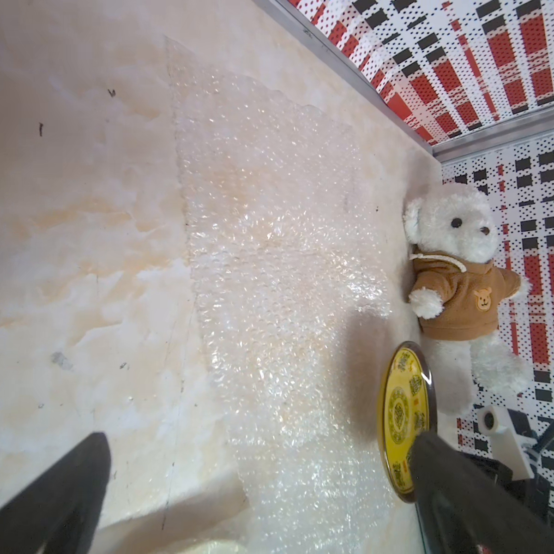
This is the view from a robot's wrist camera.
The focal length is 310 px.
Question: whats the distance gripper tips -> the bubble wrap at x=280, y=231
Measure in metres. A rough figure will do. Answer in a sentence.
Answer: The distance separating the bubble wrap from the fingertips is 0.21 meters.

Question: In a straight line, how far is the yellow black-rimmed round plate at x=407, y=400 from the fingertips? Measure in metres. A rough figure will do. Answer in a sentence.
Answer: The distance from the fingertips to the yellow black-rimmed round plate is 0.31 meters.

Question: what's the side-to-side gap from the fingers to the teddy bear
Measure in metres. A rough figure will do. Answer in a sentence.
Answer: Relative to the jaws, the side-to-side position of the teddy bear is 0.28 meters to the right.

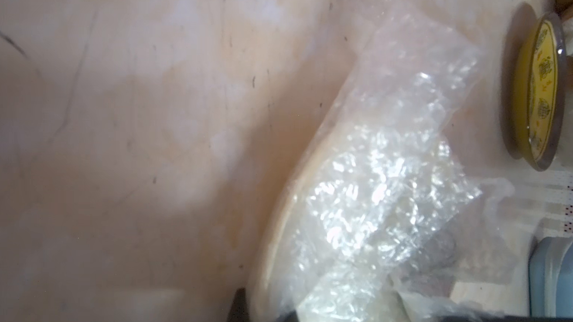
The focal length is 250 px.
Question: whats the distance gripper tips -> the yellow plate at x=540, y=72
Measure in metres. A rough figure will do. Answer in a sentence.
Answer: The distance separating the yellow plate from the fingertips is 0.34 meters.

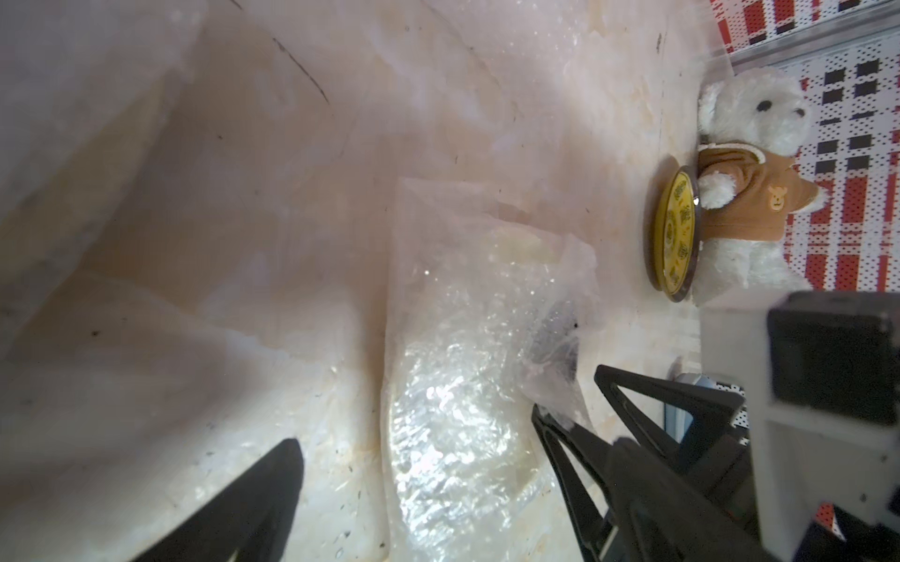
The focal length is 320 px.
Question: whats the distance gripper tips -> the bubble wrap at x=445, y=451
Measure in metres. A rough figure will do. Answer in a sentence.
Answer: The distance separating the bubble wrap at x=445, y=451 from the fingertips is 0.08 meters.

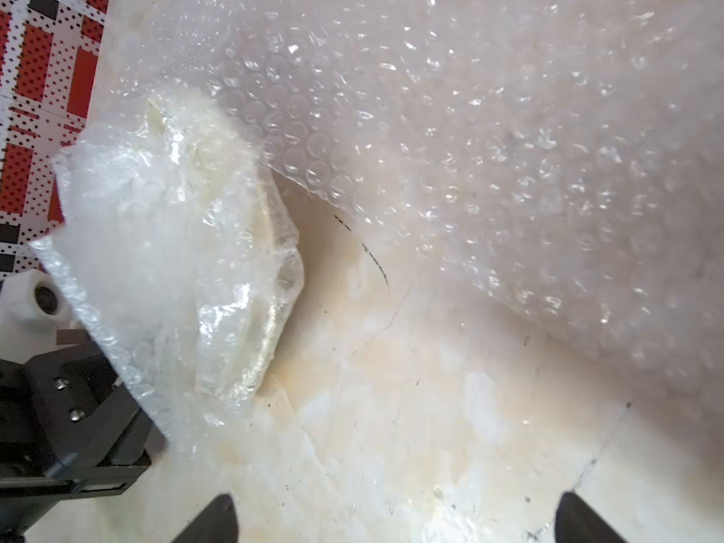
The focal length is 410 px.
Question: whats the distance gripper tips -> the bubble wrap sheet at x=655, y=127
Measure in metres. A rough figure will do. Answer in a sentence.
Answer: The distance separating the bubble wrap sheet at x=655, y=127 from the fingertips is 0.13 meters.

